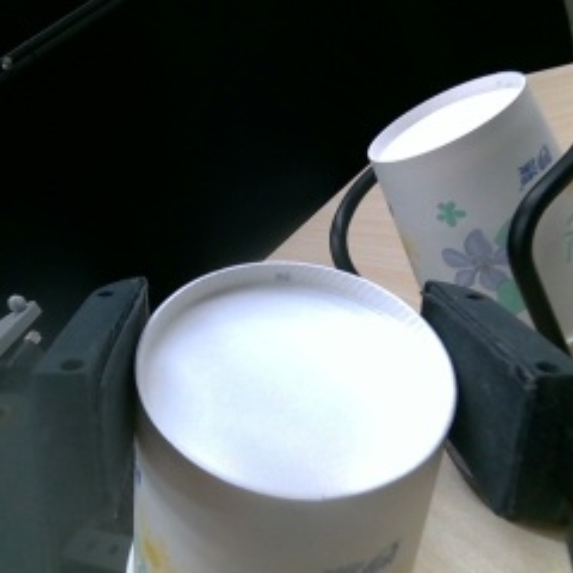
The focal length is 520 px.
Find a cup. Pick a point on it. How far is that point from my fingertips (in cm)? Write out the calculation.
Where the fingertips would meet: pixel (278, 316), depth: about 11.2 cm
Cup: pixel (297, 385), depth: about 8.4 cm
Ahead = object depth - fingertip depth = 8.4 - 11.2 = -2.8 cm
Right of the fingertips: about 0.1 cm
Down from the fingertips: about 1.0 cm
Distance = sqrt(ahead^2 + right^2 + down^2) = sqrt((-2.8)^2 + 0.1^2 + 1.0^2) = 3.0 cm
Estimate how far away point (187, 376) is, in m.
0.085
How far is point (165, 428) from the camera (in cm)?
7.6
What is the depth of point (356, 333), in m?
0.093
